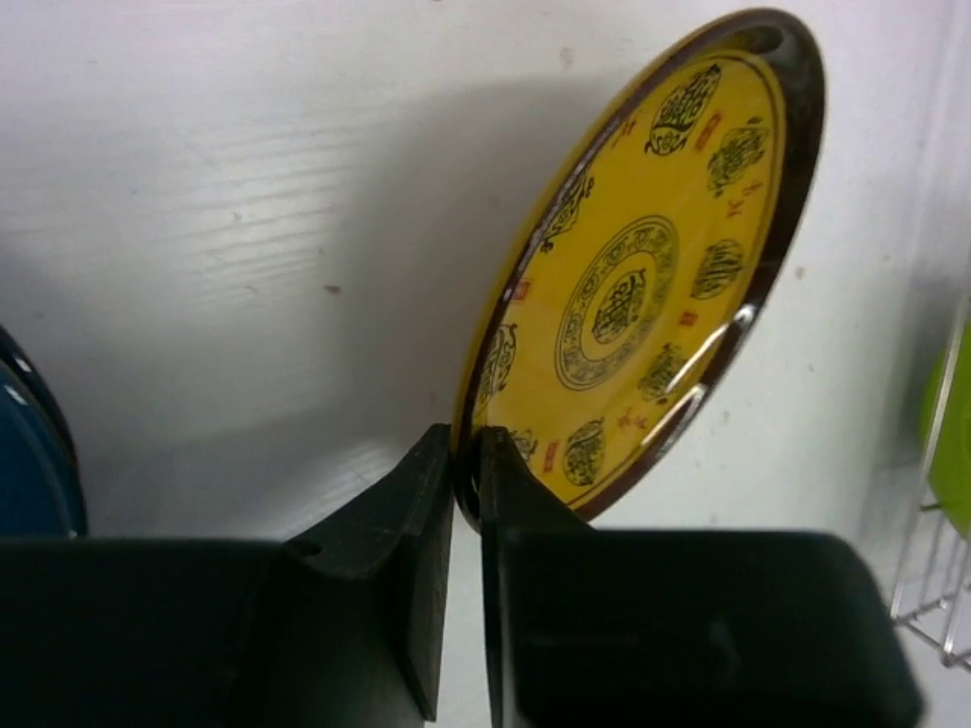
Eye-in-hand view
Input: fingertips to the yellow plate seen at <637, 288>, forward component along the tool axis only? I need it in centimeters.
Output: It's 5.5 cm.
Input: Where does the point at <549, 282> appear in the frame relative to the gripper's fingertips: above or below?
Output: The point at <549, 282> appears above the gripper's fingertips in the frame.
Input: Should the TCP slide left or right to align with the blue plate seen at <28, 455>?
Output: Left, judging by the image.
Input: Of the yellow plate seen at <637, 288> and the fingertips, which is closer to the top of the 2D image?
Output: The yellow plate seen at <637, 288> is closer to the top edge than the fingertips.
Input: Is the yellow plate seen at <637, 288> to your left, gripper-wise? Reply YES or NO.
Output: NO
